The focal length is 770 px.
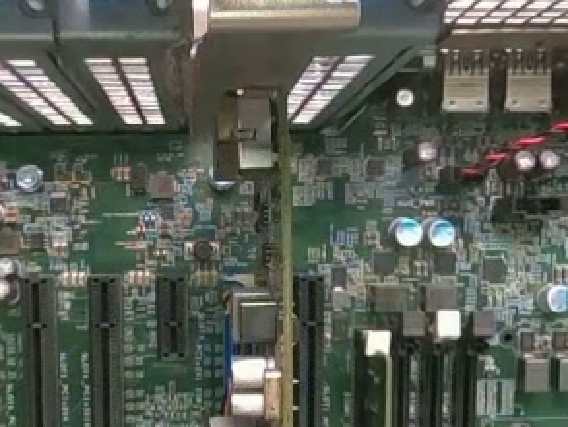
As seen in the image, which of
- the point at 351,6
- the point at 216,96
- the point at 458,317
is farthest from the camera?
the point at 458,317

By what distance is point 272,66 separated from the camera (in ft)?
0.489

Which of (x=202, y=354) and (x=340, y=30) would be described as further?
(x=202, y=354)

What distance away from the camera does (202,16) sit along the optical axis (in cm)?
12.7

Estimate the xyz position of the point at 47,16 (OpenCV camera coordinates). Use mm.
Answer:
(-38, -32, 124)

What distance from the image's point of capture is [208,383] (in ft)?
0.756

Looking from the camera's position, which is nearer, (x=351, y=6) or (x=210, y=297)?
(x=351, y=6)

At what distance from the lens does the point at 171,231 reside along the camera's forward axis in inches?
9.10

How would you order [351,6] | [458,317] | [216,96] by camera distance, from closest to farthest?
[351,6]
[216,96]
[458,317]

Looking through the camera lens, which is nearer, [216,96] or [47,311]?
[216,96]

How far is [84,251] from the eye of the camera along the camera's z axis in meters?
0.228

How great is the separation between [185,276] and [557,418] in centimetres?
12.4

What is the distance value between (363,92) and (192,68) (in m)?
0.047

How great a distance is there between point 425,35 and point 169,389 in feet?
0.460

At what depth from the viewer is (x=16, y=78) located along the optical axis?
0.152m

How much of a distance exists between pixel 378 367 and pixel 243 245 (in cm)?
5.5

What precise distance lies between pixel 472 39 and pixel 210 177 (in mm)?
81

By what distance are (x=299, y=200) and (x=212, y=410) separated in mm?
70

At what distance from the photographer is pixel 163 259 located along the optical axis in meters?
0.231

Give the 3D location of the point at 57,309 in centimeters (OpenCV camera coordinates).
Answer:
(-6.9, 2.9, 22.5)

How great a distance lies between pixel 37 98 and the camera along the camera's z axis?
175mm

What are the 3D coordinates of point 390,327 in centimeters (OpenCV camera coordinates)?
(3.2, 3.5, 23.6)

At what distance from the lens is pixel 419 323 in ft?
0.719
